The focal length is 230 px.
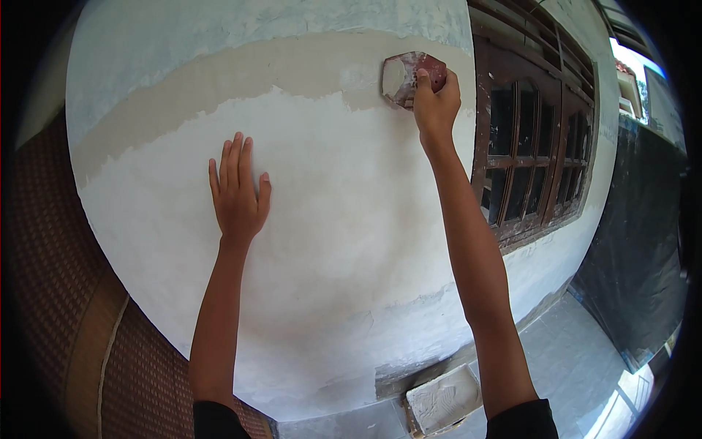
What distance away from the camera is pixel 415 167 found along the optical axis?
40.0cm

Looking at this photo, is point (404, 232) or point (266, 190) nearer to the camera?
point (266, 190)

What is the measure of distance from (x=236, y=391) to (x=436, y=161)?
1.114 meters

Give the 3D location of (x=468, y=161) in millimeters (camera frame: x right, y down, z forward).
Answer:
(255, -137, 424)

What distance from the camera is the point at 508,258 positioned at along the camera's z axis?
644 millimetres

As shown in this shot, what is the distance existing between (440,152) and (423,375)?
1268 millimetres

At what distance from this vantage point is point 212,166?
0.981 ft

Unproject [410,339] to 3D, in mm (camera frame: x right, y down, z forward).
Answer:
(223, 426, 739)

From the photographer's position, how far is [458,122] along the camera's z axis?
1.247 feet

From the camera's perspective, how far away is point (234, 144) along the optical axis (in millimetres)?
292

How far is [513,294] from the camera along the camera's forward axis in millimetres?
851

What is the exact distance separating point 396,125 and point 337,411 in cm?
153.9

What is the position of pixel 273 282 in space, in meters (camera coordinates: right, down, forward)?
(-0.160, 0.118, 0.435)

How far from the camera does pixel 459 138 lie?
0.396 meters

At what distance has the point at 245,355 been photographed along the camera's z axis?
566 millimetres

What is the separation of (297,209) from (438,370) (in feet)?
4.160

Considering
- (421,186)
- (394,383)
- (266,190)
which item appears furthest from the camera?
(394,383)

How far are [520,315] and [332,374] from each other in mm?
1256

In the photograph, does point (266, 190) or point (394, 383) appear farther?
point (394, 383)

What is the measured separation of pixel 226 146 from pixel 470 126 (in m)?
0.458

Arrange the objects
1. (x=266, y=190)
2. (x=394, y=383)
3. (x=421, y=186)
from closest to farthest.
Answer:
(x=266, y=190), (x=421, y=186), (x=394, y=383)

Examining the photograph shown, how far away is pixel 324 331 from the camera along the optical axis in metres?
0.569
